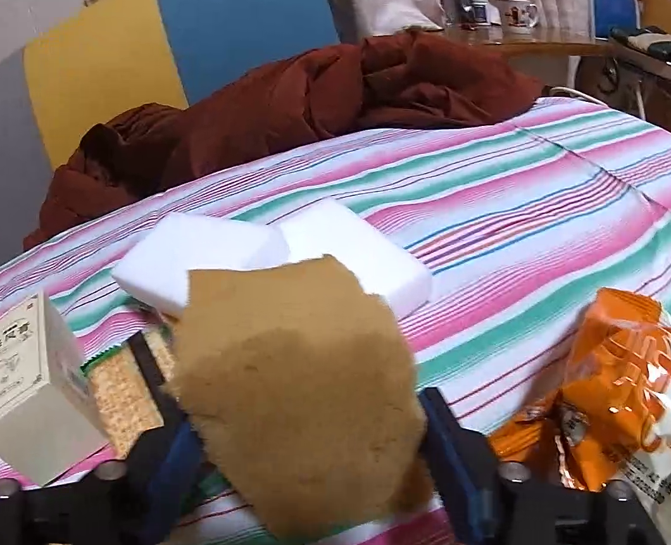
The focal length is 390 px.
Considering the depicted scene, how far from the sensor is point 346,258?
0.642 ft

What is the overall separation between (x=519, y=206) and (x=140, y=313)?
0.258 metres

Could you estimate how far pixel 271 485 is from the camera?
98mm

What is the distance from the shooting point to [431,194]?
0.268m

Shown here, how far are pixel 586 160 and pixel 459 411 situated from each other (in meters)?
0.264

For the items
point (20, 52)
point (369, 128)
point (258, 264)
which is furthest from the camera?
point (20, 52)

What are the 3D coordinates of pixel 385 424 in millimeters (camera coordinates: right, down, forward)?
(14, 41, 99)

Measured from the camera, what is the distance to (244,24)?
2.377 ft

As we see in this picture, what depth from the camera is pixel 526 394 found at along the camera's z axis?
14.0cm

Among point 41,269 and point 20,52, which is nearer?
point 41,269

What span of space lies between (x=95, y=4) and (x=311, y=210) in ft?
2.954

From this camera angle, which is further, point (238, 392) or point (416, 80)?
point (416, 80)

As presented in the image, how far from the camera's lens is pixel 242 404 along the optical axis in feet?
0.293

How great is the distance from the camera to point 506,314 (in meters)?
0.175

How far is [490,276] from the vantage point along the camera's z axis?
196mm

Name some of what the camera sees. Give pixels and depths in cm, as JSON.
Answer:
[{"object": "brown sponge", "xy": [300, 390], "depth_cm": 9.2}]

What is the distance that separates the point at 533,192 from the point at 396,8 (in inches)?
33.14

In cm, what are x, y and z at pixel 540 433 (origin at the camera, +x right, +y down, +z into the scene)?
(6.0, 4.6, 9.5)
